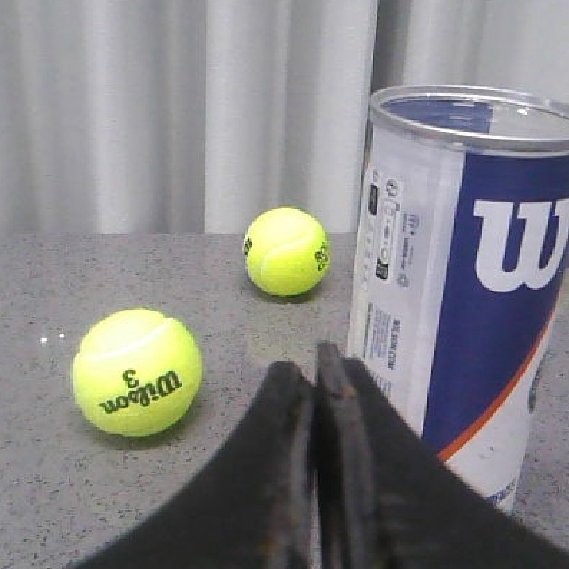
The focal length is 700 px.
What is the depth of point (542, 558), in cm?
6.4
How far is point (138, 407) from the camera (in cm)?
35.7
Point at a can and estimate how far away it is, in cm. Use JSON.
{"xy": [475, 169], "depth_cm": 20.4}
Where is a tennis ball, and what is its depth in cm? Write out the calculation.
Location: (136, 364)
Edges: (111, 432), (160, 314)
Apparent span = sqrt((160 - 111)**2 + (432 - 314)**2) = 128 px
True span ~ 6.5 cm
Depth = focal length * true span / apparent span = 700 * 6.5 / 128 = 35.5 cm
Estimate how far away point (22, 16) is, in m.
0.581
